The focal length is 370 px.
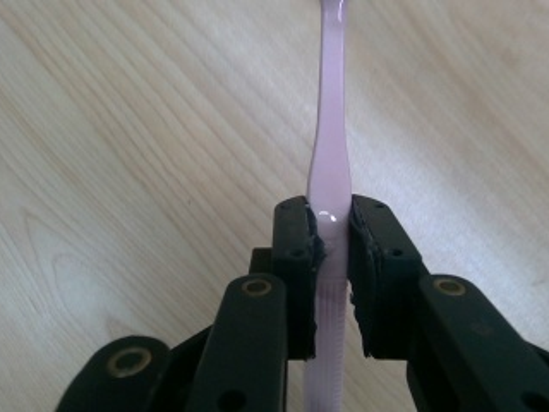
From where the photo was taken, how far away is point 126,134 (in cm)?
20.2

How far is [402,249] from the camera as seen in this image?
0.077 metres

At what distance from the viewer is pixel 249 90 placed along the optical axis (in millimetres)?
196

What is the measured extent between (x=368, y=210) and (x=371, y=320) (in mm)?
28

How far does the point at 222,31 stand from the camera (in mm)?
202

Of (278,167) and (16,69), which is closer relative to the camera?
(278,167)

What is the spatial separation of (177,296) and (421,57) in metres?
0.173

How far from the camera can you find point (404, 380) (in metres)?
0.170

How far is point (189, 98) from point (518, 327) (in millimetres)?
198

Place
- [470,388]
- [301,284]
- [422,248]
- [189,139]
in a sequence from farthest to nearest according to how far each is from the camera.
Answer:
[189,139]
[422,248]
[301,284]
[470,388]

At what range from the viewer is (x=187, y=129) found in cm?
19.8

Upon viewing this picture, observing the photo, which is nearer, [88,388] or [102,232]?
[88,388]

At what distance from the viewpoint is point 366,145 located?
18.5 centimetres

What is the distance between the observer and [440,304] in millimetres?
66

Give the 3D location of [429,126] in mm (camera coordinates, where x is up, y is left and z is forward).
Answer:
(40, -78, 182)

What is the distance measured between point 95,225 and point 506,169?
0.688 feet

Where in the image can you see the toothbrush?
(328,162)

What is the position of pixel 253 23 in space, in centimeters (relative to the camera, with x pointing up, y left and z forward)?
(9.8, 1.1, 20.0)
